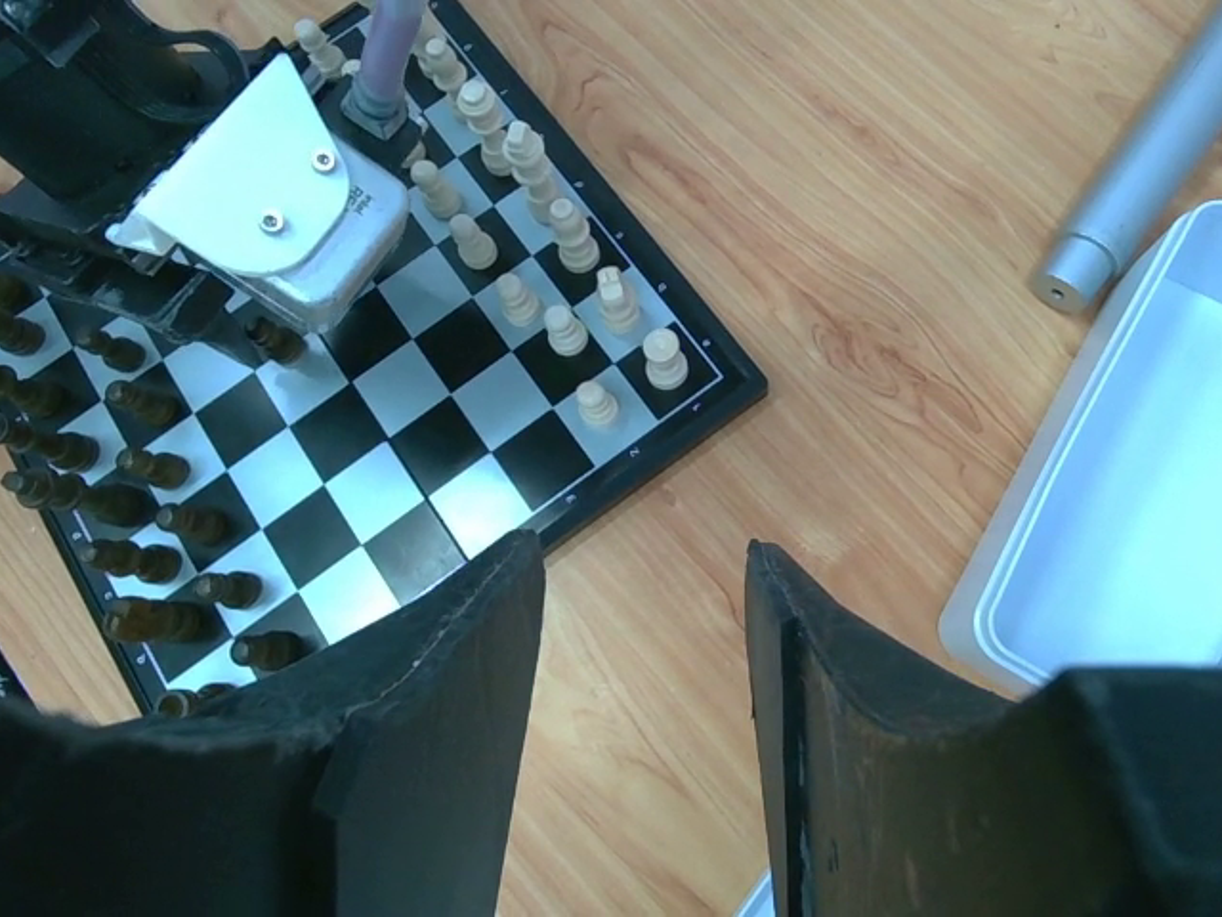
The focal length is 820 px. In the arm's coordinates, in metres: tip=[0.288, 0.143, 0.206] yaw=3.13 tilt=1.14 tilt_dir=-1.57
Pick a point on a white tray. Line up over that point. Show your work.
White tray: pixel (1179, 545)
Where the gripper would land: (683, 622)
Offset right in the picture ≈ 0.198 m
Offset up in the picture ≈ 0.027 m
Picture right, in the arm's axes = (cos(yaw), sin(yaw)) = (cos(3.13), sin(3.13)) = (-1.000, 0.012)
Picture up, in the arm's axes = (-sin(yaw), cos(yaw)) = (-0.012, -1.000)
Move = offset right × picture right + offset up × picture up = 0.198 × (-1.000, 0.012) + 0.027 × (-0.012, -1.000) = (-0.198, -0.025) m
New position = tip + move = (0.288, 0.143) + (-0.198, -0.025) = (0.090, 0.118) m
Distance to move = √((-0.198)² + (-0.025)²) = 0.200 m
Lined up already (within 0.02 m)? 0.200 ≥ 0.02, so no
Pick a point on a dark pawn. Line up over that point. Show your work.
Dark pawn: pixel (123, 354)
Where the gripper would land: (683, 622)
Offset right in the picture ≈ -0.244 m
Offset up in the picture ≈ 0.115 m
Picture right, in the arm's axes = (cos(yaw), sin(yaw)) = (cos(3.13), sin(3.13)) = (-1.000, 0.012)
Picture up, in the arm's axes = (-sin(yaw), cos(yaw)) = (-0.012, -1.000)
Move = offset right × picture right + offset up × picture up = -0.244 × (-1.000, 0.012) + 0.115 × (-0.012, -1.000) = (0.243, -0.118) m
New position = tip + move = (0.288, 0.143) + (0.243, -0.118) = (0.531, 0.025) m
Distance to move = √(0.243² + (-0.118)²) = 0.270 m
Lined up already (within 0.02 m)? 0.270 ≥ 0.02, so no
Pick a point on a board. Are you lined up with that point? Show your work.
Board: pixel (403, 447)
Where the gripper would land: (683, 622)
Offset right in the picture ≈ -0.117 m
Offset up in the picture ≈ 0.072 m
Picture right, in the arm's axes = (cos(yaw), sin(yaw)) = (cos(3.13), sin(3.13)) = (-1.000, 0.012)
Picture up, in the arm's axes = (-sin(yaw), cos(yaw)) = (-0.012, -1.000)
Move = offset right × picture right + offset up × picture up = -0.117 × (-1.000, 0.012) + 0.072 × (-0.012, -1.000) = (0.116, -0.073) m
New position = tip + move = (0.288, 0.143) + (0.116, -0.073) = (0.404, 0.070) m
Distance to move = √(0.116² + (-0.073)²) = 0.137 m
Lined up (within 0.02 m)? 0.137 ≥ 0.02, so no
